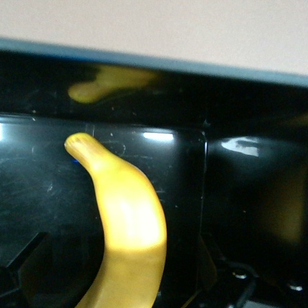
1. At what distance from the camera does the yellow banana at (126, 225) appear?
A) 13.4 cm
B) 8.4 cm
A) 13.4 cm
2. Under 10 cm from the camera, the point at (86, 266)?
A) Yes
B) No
B) No
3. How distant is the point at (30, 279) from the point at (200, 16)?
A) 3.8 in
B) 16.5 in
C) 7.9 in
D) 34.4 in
C) 7.9 in
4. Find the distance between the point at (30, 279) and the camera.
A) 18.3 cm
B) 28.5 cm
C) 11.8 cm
C) 11.8 cm
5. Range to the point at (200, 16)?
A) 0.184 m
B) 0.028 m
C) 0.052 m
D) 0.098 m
A) 0.184 m
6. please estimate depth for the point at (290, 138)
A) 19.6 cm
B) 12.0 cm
B) 12.0 cm
